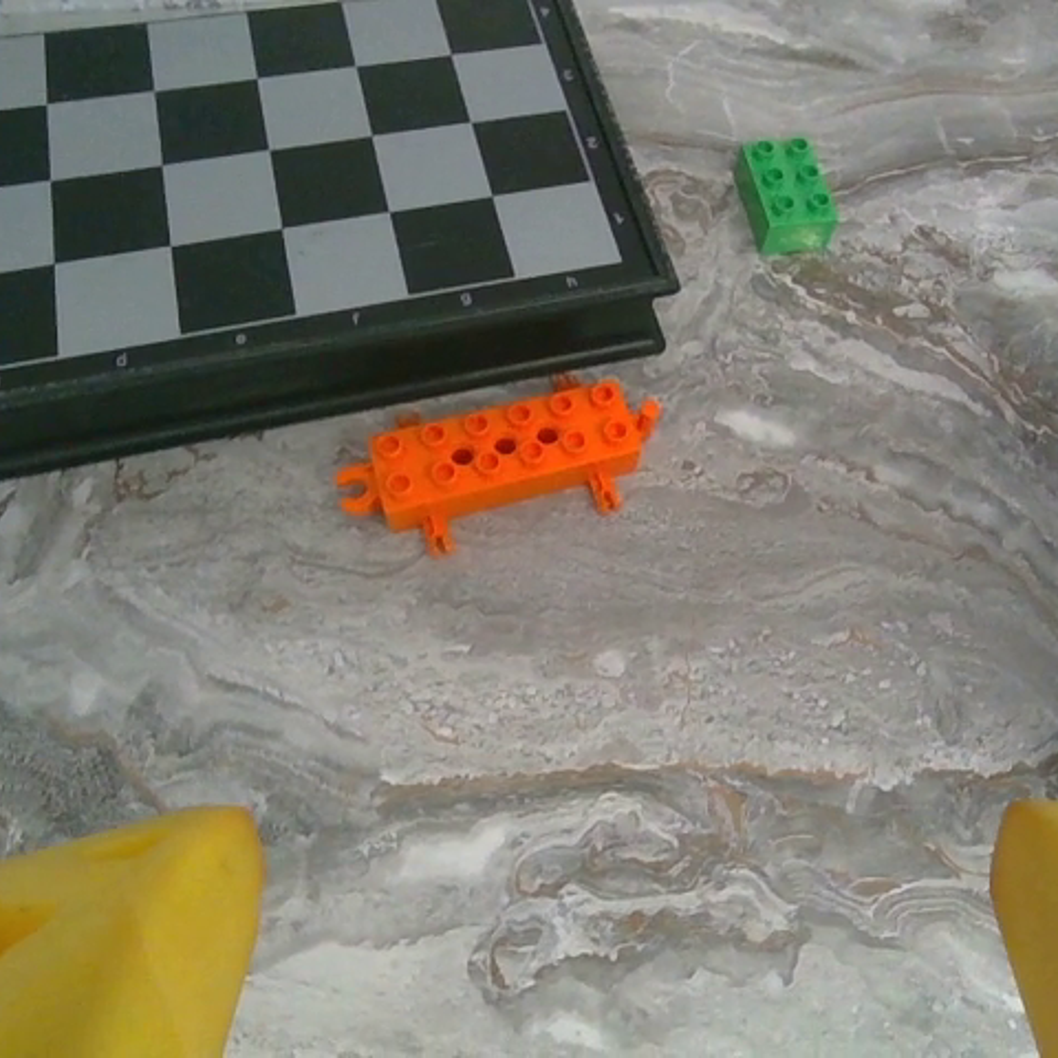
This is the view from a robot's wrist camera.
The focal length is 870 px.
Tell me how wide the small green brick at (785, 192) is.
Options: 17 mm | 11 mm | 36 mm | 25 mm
36 mm
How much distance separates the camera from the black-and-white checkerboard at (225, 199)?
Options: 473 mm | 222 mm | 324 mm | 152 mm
324 mm
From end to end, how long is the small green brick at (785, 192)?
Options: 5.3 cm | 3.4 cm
5.3 cm
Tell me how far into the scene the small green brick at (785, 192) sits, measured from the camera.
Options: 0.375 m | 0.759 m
0.375 m
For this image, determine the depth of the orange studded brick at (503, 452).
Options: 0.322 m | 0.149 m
0.322 m
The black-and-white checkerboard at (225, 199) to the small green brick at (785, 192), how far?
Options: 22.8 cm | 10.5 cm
22.8 cm
